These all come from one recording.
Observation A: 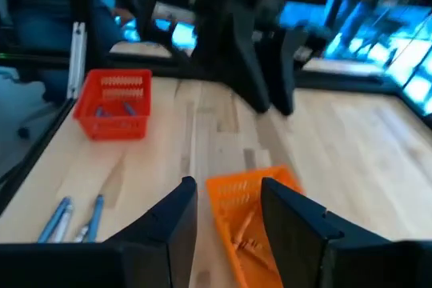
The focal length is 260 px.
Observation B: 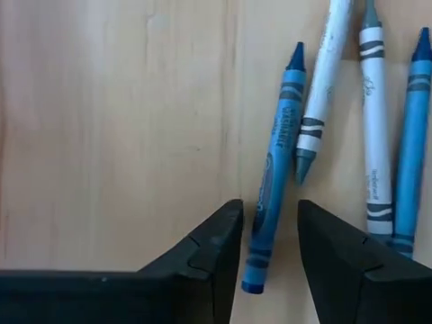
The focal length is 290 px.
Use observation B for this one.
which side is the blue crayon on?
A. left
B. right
B.
